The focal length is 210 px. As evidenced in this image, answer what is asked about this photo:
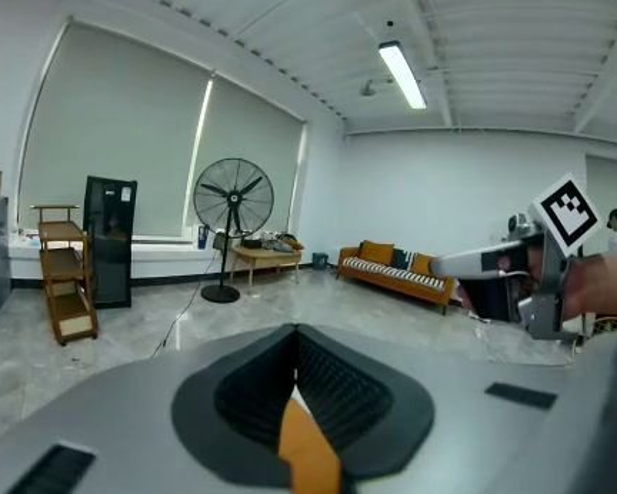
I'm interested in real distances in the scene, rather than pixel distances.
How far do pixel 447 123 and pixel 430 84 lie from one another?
75.2 cm

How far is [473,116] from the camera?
8.134ft

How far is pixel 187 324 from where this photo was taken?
1.55 metres

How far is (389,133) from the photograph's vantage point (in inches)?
135.64

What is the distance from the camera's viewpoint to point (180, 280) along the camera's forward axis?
2.22 m

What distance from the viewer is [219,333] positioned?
1.56 metres

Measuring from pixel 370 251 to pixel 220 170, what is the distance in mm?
2722

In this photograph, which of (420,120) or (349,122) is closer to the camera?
(420,120)

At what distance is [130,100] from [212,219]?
1530 mm

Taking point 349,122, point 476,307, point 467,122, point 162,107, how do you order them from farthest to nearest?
point 349,122 > point 467,122 > point 162,107 > point 476,307

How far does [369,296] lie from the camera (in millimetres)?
3026

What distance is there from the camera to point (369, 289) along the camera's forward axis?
3305 millimetres

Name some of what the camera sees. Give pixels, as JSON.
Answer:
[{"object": "orange pillow", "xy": [309, 459]}]

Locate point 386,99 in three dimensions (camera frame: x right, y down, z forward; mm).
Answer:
(1233, -2202, 2740)

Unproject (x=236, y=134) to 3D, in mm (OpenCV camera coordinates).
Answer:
(-941, -1472, 2489)

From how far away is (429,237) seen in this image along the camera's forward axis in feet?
10.47

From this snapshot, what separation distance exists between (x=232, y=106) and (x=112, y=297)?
2.55 metres

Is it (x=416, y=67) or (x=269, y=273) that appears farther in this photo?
(x=269, y=273)
